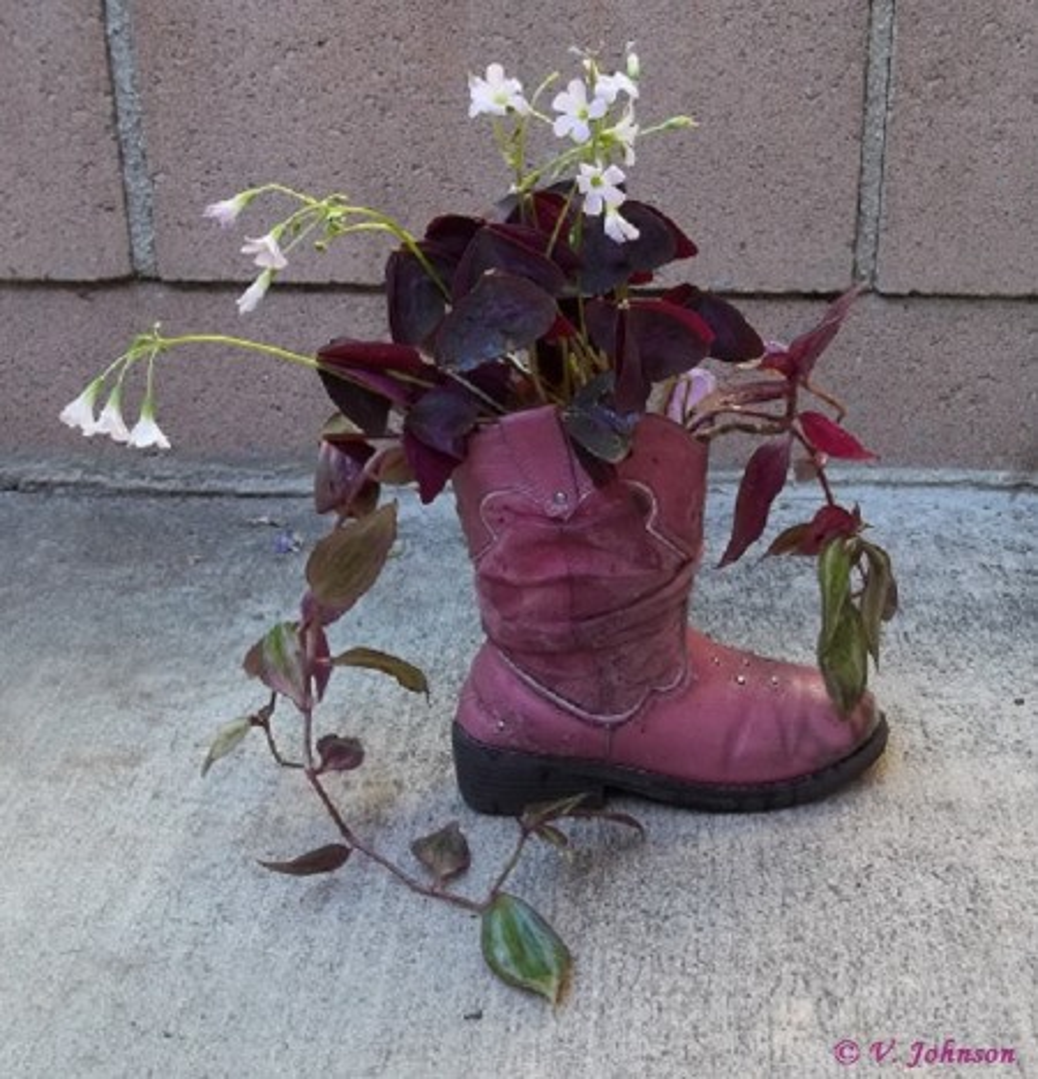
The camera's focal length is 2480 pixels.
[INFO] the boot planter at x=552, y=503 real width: 33.3 centimeters
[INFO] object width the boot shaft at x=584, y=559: 9.9 centimeters
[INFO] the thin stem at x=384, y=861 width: 0.3 centimeters
